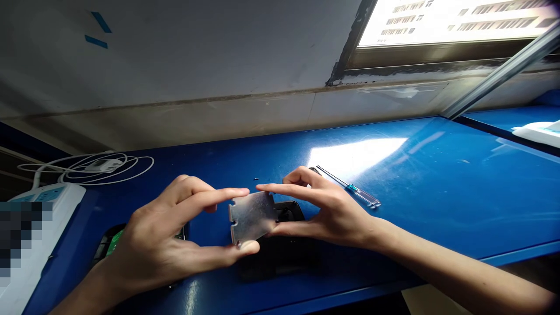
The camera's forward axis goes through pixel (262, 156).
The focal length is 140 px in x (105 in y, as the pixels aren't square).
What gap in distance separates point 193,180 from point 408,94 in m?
0.936

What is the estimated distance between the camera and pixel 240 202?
127 mm

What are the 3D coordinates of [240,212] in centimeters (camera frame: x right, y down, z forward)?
(-2.0, 6.7, 12.4)

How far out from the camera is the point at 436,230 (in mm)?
202

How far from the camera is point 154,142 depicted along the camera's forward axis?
16.28 inches

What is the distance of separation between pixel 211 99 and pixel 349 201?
1.250ft

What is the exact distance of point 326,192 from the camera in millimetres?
147

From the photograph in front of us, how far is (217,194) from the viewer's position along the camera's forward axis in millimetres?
116

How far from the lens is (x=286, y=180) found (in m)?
0.180

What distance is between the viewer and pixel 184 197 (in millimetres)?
115

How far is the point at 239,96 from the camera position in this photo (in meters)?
0.345

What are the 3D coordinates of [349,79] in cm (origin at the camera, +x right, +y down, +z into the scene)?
(22.7, -26.3, 35.6)

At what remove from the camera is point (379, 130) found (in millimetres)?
404

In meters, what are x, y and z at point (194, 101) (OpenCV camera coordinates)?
(-0.163, -0.179, 0.337)
